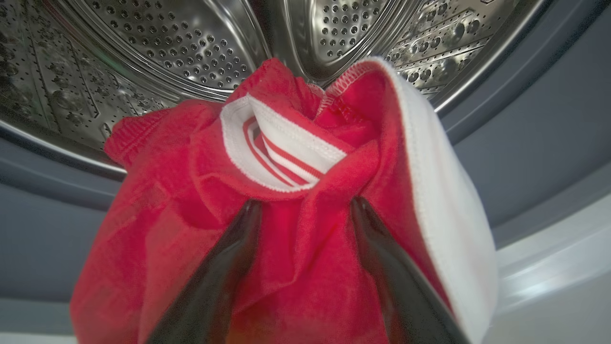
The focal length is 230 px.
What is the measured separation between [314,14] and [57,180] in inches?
14.71

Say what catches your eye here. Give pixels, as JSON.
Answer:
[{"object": "steel drum", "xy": [191, 47]}, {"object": "clothes", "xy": [296, 276]}]

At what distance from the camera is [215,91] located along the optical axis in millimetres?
415

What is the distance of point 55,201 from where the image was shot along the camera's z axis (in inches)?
4.47

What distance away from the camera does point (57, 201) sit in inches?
4.48

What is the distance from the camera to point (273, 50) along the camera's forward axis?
375mm

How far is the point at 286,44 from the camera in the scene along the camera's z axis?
1.202 ft

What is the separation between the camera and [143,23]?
32.1 centimetres

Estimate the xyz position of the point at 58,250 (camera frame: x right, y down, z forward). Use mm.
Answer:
(-123, 34, 110)

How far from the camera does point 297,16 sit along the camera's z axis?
34.1 centimetres

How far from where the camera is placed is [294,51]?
1.222ft

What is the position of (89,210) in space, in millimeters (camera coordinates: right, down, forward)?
(-114, 15, 120)

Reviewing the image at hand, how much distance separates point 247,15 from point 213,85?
12.5 centimetres
